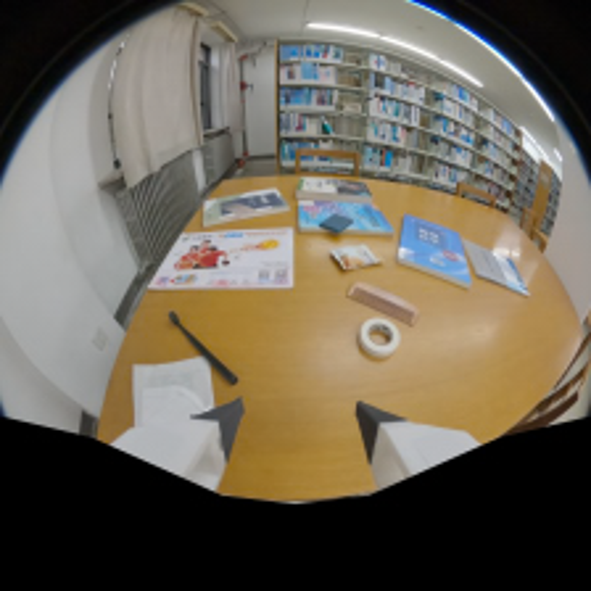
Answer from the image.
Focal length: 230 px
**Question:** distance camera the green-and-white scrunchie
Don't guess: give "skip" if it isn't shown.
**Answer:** skip

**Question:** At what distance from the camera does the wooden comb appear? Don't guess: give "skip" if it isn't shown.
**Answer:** 15.6 inches.

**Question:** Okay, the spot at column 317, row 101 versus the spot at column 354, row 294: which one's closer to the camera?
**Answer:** The spot at column 354, row 294.

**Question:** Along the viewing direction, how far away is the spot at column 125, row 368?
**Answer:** 11.7 inches.

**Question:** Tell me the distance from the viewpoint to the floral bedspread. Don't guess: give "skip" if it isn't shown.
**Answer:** skip

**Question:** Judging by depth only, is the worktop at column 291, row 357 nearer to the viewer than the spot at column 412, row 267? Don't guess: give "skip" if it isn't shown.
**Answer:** Yep.

